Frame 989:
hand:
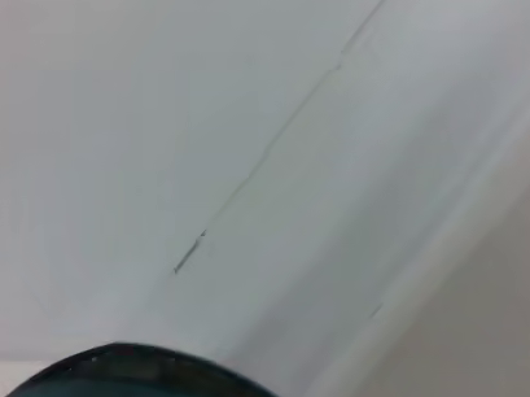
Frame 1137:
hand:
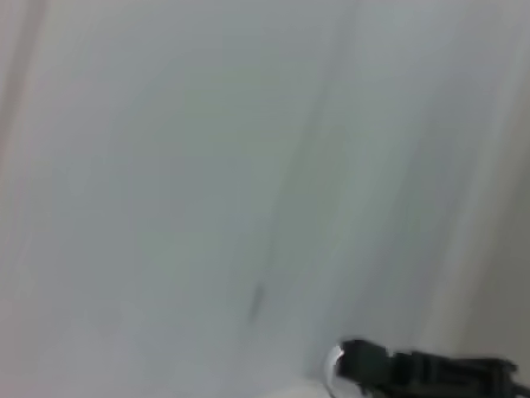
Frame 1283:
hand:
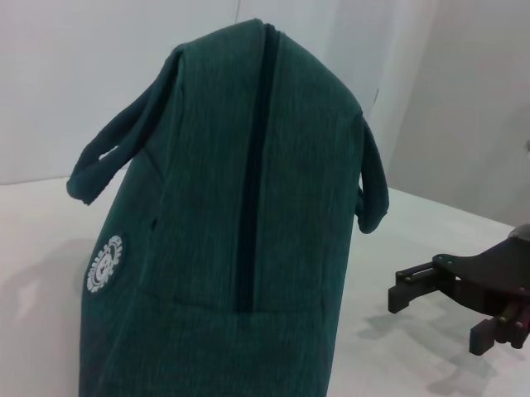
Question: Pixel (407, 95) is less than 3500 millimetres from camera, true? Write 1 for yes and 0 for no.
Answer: 1

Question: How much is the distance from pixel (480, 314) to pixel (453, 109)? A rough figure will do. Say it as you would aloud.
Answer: One thousand one hundred sixty-five millimetres

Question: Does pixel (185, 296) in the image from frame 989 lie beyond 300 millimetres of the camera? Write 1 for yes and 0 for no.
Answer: 1

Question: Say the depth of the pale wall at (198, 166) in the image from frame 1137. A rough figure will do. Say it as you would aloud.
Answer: Five hundred seventy-eight millimetres

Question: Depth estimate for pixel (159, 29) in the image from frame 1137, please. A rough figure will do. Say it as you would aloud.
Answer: Four hundred eighty-one millimetres

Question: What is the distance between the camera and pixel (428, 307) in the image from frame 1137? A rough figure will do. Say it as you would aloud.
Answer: One thousand three hundred thirty-five millimetres

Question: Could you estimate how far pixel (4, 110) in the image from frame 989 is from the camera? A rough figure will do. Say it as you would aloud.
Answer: Four hundred forty-five millimetres

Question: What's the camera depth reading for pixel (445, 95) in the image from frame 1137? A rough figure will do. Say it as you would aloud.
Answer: Nine hundred ninety-five millimetres

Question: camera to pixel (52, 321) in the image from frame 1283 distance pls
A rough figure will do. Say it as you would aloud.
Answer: Three hundred thirty millimetres

